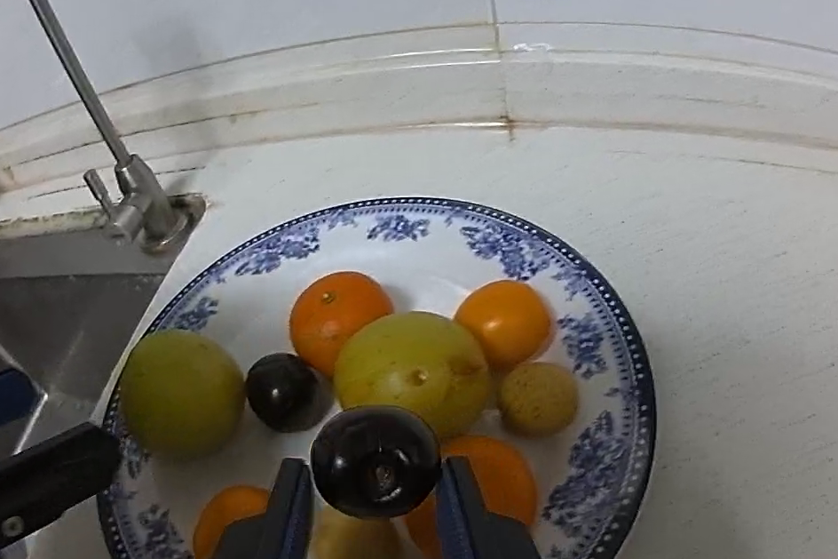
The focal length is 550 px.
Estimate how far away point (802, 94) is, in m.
0.232
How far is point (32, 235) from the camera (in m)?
0.403
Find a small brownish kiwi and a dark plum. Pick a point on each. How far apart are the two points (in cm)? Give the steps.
Small brownish kiwi: at (537, 397), depth ≈ 17.1 cm
Dark plum: at (375, 464), depth ≈ 10.9 cm
Difference in the image plane ≈ 5.3 cm
Depth difference = 17.1 − 10.9 = 6.2 cm
Straight-line distance = √(difference in the image plane² + depth difference²) = √(5.3² + 6.2²) = 8.2 cm
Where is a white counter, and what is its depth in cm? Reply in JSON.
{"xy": [810, 382], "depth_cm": 16.7}
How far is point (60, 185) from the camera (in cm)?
42.0
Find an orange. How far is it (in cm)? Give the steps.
Pixel: (340, 315)
Edge pixels: (298, 354), (369, 276)
Apparent size = √((369 − 298)² + (354 − 276)²) = 105 px
Actual size ≈ 3.9 cm
Distance from the camera = focal length × actual size / apparent size = 550 × 3.9 / 105 = 20.4 cm
